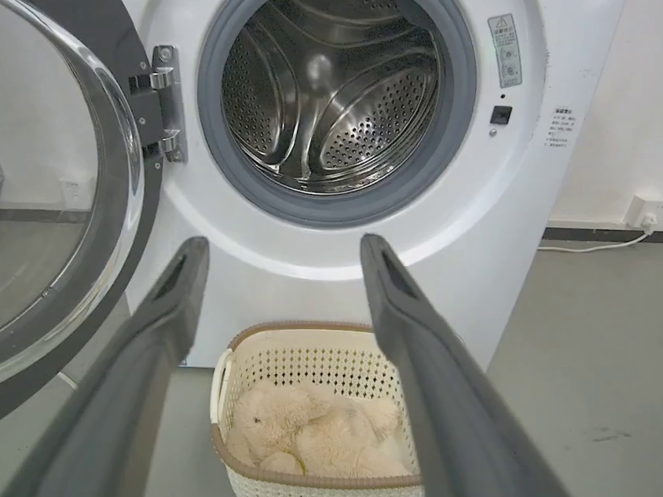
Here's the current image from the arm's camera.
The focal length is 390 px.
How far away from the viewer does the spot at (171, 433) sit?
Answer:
The spot at (171, 433) appears at a camera distance of 23.6 inches.
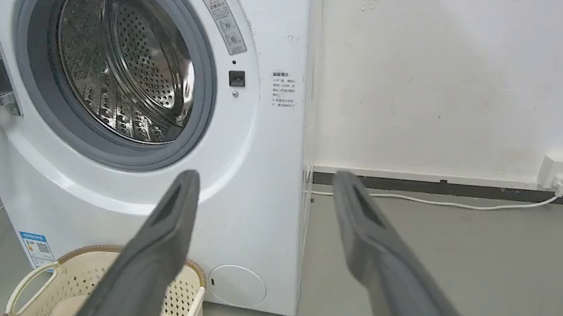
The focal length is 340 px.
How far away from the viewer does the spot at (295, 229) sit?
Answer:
The spot at (295, 229) appears at a camera distance of 21.4 inches.
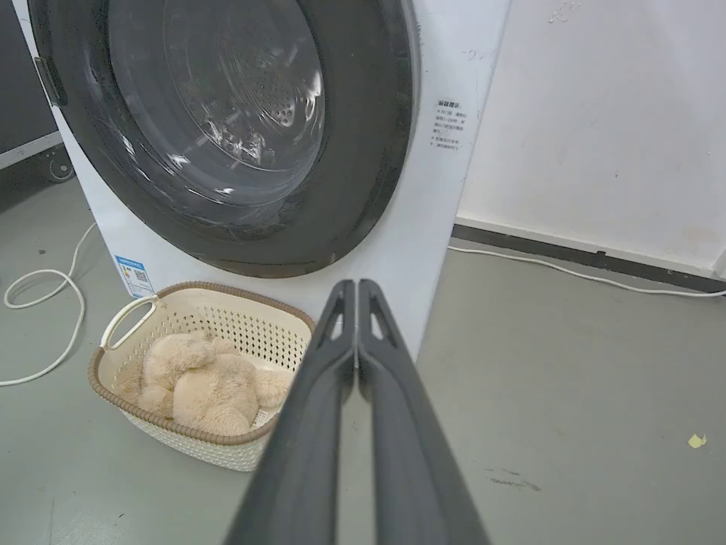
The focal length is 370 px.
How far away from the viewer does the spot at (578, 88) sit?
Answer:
The spot at (578, 88) appears at a camera distance of 30.6 inches.
